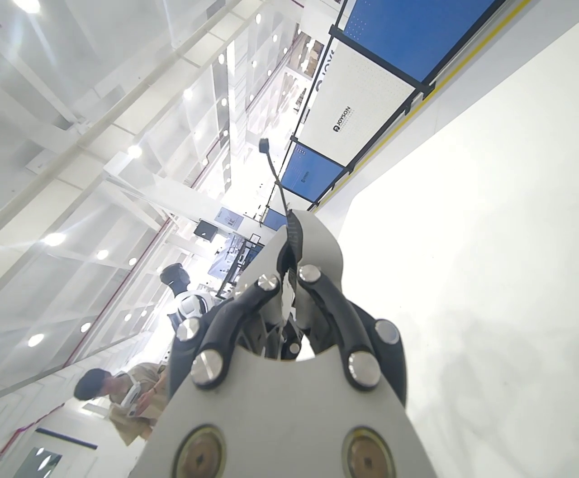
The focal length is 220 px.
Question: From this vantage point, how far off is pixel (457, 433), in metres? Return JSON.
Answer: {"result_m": 0.19}

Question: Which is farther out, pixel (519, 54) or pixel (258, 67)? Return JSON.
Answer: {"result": "pixel (258, 67)"}

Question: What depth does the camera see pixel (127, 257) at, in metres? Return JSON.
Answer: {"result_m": 5.00}

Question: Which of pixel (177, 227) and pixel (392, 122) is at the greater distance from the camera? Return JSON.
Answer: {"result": "pixel (177, 227)"}

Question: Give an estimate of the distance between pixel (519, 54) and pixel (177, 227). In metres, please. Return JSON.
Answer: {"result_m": 6.23}

